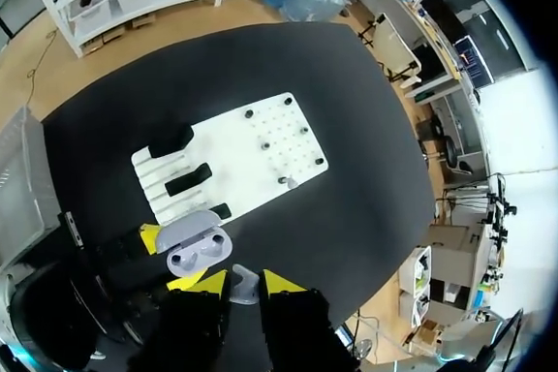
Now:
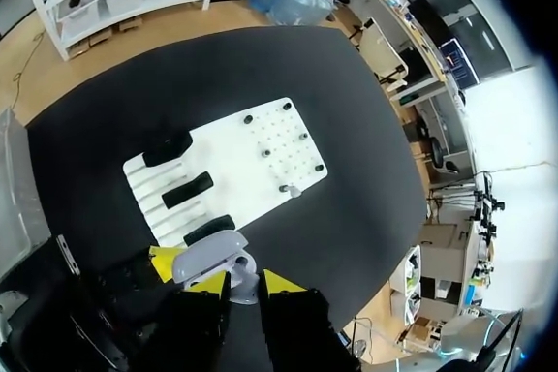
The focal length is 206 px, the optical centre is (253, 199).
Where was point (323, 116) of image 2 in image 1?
[325, 111]
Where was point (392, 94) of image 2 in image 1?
[407, 91]
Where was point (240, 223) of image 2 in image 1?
[237, 212]
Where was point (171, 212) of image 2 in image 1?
[174, 200]
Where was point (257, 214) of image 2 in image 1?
[255, 204]
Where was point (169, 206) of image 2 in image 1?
[171, 194]
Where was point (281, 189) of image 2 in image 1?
[280, 181]
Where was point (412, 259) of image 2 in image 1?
[422, 259]
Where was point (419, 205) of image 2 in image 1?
[427, 205]
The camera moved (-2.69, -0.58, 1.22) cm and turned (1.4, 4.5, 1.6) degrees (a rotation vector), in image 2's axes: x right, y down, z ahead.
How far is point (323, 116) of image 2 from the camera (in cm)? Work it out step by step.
Same point in image 1: (325, 111)
Lens distortion: too large to triangulate
Depth: about 36.0 cm
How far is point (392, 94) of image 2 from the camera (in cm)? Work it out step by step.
Same point in image 1: (407, 91)
Lens distortion: too large to triangulate
Depth: about 156.8 cm
